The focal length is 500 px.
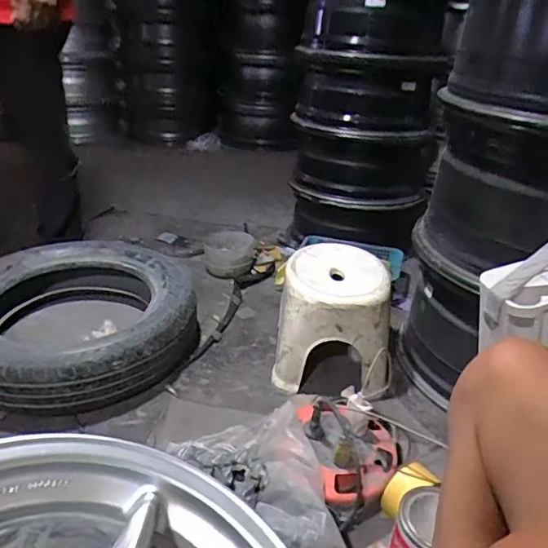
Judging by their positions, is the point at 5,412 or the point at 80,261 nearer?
the point at 5,412

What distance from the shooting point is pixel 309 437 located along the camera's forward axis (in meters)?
0.844

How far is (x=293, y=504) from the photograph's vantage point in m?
0.733

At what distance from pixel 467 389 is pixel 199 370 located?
27.54 inches

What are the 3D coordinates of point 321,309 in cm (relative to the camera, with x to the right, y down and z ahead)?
(9.2, 6.8, 97.4)

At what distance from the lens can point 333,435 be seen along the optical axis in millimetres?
852

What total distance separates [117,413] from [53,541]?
1.639 ft

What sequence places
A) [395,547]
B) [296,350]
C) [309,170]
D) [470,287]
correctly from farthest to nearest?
[309,170] → [296,350] → [470,287] → [395,547]

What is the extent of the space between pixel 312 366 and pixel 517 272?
606mm

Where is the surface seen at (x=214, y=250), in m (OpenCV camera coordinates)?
(-0.168, -0.066, 1.430)

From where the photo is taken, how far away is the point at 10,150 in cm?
130.1

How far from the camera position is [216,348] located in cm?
115.9

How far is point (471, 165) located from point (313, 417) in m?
0.506

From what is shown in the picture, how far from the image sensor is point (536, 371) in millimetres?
460

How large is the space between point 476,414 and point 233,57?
1656 mm

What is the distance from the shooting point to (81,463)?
45.2 centimetres

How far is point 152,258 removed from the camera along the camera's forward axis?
1222mm

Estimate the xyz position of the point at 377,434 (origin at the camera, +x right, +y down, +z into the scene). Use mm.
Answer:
(181, 279, 877)

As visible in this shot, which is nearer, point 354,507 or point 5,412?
point 354,507

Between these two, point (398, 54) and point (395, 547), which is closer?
point (395, 547)

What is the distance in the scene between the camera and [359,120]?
4.205 ft

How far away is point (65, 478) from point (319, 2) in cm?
115.4

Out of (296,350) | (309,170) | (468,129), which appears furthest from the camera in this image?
(309,170)
